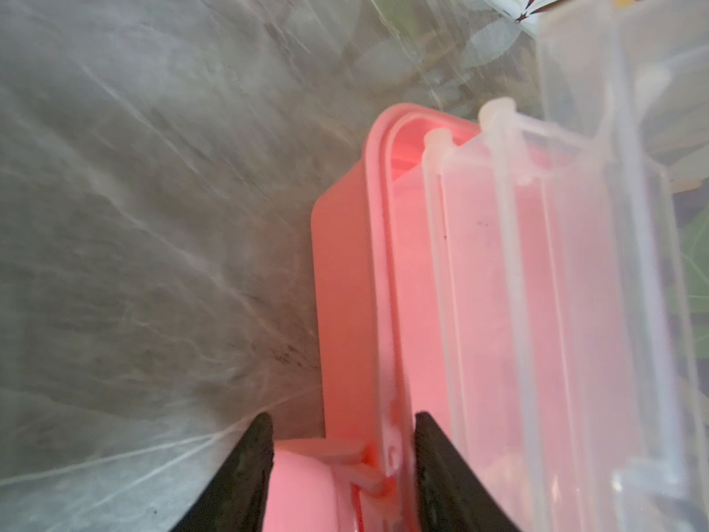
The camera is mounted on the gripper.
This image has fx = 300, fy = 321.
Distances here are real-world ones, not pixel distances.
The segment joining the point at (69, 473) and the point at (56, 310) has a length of 2 in.
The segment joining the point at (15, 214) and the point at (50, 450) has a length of 3 in.
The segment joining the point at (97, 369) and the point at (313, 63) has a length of 7 in.
